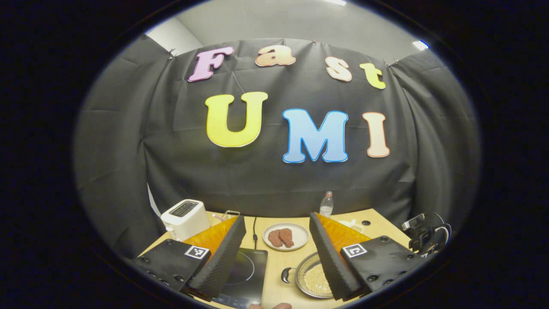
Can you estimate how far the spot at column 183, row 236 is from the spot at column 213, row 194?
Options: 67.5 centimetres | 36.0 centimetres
36.0 centimetres
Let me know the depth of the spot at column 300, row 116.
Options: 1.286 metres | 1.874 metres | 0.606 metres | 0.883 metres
0.606 metres
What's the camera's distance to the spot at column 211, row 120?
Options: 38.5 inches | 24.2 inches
24.2 inches
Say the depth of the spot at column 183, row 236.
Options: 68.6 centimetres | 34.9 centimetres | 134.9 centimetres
34.9 centimetres
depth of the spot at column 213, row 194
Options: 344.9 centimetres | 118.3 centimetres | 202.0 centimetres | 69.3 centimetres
69.3 centimetres
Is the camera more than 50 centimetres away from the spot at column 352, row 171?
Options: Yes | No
Yes
